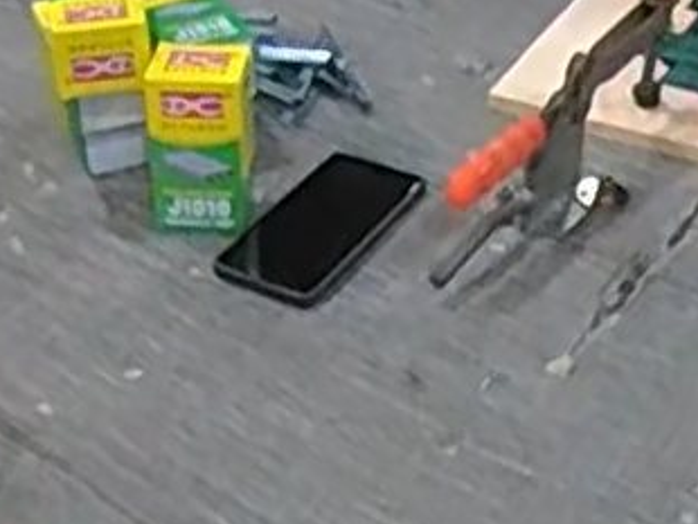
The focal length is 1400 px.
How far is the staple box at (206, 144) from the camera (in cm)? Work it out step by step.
Edge pixels: (196, 42), (196, 232)
Real span across the view ≈ 12.8 cm
Apparent span = 232 - 42 = 190 px
Distance from the camera = focal length × real span / apparent span = 1400 × 12.8 / 190 = 94.3 cm
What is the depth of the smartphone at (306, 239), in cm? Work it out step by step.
Edge pixels: (213, 269), (425, 182)
Real span across the view ≈ 15.7 cm
Apparent span = √((425 - 213)² + (269 - 182)²) = 229 px
Distance from the camera = focal length × real span / apparent span = 1400 × 15.7 / 229 = 96.0 cm
